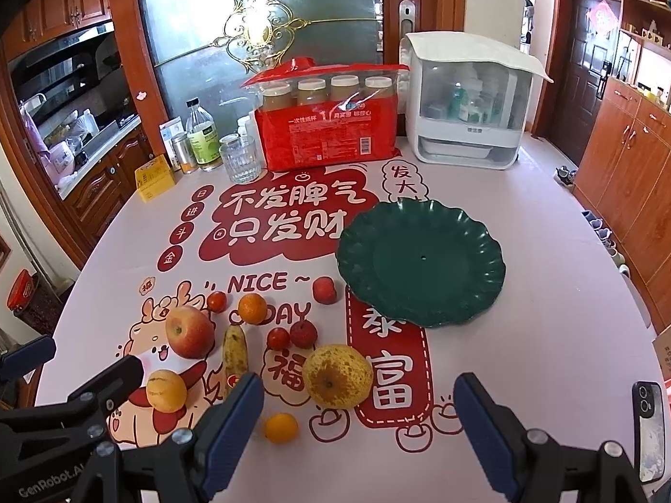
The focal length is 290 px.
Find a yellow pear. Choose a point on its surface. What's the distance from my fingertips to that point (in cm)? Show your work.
Where the fingertips would meet: at (359, 377), depth ≈ 12.9 cm
Yellow pear: at (339, 375), depth ≈ 27.0 cm
Forward = object depth - fingertip depth = 27.0 - 12.9 = 14.1 cm
Right of the fingertips ≈ -1.8 cm
Down from the fingertips ≈ 3.8 cm
Total distance = √(forward² + right² + down²) = √(14.1² + (-1.8)² + 3.8²) = 14.7 cm
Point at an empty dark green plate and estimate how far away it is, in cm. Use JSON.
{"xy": [421, 260], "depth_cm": 41.0}
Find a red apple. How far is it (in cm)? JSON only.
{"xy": [190, 333], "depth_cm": 30.6}
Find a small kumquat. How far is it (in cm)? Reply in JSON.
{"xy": [281, 427], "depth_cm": 26.8}
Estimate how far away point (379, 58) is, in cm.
53.2
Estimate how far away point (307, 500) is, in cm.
24.5
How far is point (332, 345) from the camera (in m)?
0.294
